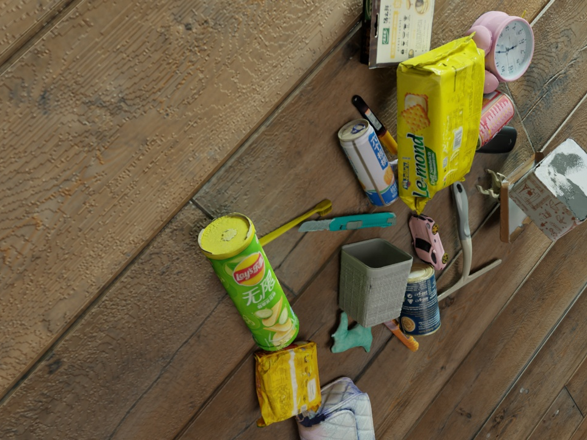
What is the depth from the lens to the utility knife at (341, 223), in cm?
88.3
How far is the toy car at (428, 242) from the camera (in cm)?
98.3
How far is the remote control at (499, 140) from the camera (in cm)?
102.8
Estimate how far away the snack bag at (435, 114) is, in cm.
84.7
